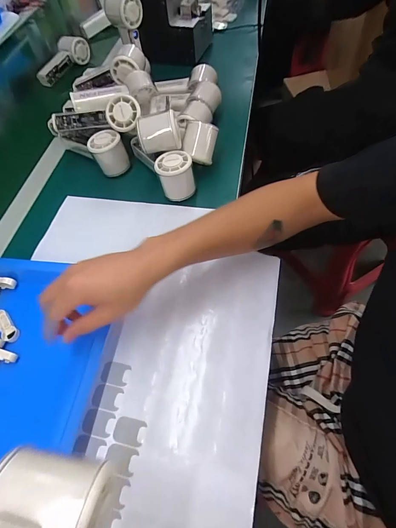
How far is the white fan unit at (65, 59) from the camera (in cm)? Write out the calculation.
Opposite edges: (36, 77), (88, 44)
Real size ≈ 15.0 cm
Size in pixels = sqrt((88 - 36)^2 + (77 - 44)^2) = 62 px
Focal length ≈ 310 px
Distance from the camera = focal length * real size / size in pixels = 310 * 15.0 / 62 = 75.0 cm
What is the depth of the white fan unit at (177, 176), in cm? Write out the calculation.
Opposite edges: (175, 150), (175, 202)
Real size ≈ 8.0 cm
Size in pixels = 202 - 150 = 52 px
Distance from the camera = focal length * real size / size in pixels = 310 * 8.0 / 52 = 47.7 cm
